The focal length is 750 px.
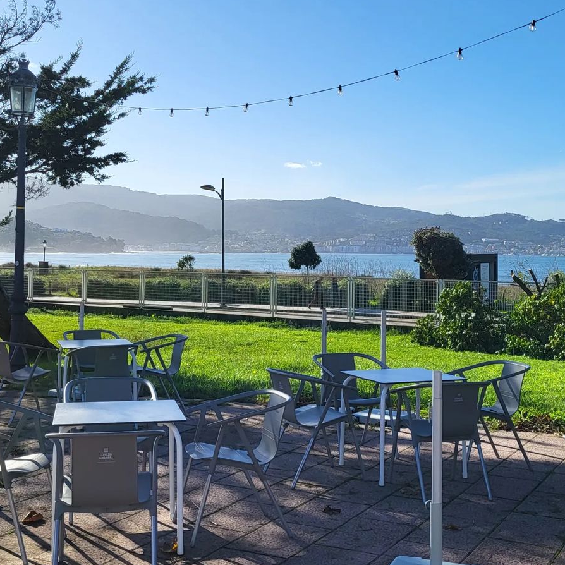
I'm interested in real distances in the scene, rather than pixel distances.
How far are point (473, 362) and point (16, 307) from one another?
7.25 meters

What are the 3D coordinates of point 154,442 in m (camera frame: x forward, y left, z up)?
(4.43, 0.75, -0.94)

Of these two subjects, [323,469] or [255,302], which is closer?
[323,469]

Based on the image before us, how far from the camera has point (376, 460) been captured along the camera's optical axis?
617 cm

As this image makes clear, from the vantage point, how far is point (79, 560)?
12.9 ft

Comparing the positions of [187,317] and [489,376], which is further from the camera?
[187,317]

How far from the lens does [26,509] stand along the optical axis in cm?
476

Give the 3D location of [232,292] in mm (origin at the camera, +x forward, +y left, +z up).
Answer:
(22644, 1492, -313)

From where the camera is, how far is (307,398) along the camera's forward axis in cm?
908

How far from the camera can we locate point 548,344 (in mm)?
14206

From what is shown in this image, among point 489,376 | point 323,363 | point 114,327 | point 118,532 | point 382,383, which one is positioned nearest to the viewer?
point 118,532

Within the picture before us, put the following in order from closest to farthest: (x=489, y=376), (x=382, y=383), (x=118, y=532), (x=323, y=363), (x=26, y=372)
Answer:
(x=118, y=532)
(x=382, y=383)
(x=323, y=363)
(x=26, y=372)
(x=489, y=376)

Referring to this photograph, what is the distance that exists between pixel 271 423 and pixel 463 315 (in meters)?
11.6

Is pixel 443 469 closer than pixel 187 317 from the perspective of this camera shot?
Yes

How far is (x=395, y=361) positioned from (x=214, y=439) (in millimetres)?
6154

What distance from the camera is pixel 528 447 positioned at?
6.58m

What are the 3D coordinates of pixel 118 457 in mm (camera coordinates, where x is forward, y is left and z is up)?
(3494, 758, -810)

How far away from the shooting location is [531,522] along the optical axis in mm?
4611

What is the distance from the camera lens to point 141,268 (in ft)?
89.1

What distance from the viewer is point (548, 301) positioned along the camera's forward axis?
14416mm

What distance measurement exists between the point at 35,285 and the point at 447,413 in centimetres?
2242

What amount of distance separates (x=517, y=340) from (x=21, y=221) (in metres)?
9.49

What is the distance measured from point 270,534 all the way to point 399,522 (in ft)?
2.65
